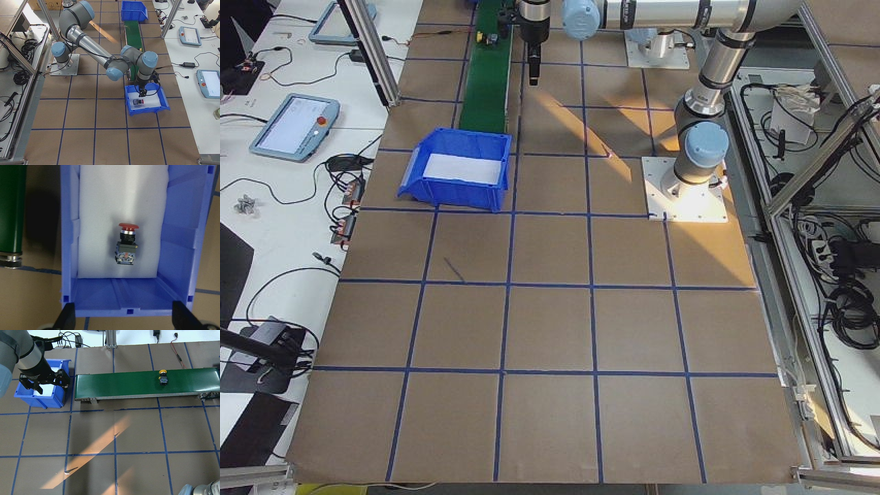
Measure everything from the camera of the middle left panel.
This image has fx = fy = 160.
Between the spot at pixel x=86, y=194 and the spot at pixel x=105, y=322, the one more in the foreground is the spot at pixel x=86, y=194.
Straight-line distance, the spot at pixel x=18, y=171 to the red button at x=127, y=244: 8.4 inches.
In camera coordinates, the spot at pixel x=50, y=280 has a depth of 14.1 inches.
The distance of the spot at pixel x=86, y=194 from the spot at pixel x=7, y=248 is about 6.6 inches.
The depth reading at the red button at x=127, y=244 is 11.7 inches.
